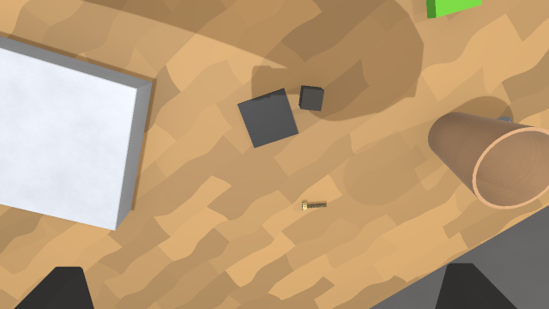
1. Work out whether the cube near column 310, row 98 or the bolt near column 310, row 206 is the more distant one.
the bolt
2. Looking at this photo, what's the depth of the tile near column 268, row 118 in cm?
32.4 centimeters
3. does the camera sit more than 20 centimeters from the box near column 69, row 136
Reply YES or NO.
YES
4. Let me check the distance from the cube near column 310, row 98 to the bolt near column 310, row 206. (in cm)
13.4 centimeters
5. How much distance separates the camera from pixel column 268, row 289 in cm?
41.8 centimeters
6. Next: pixel column 238, row 192 or pixel column 238, row 61, which is closer to the camera?
pixel column 238, row 61
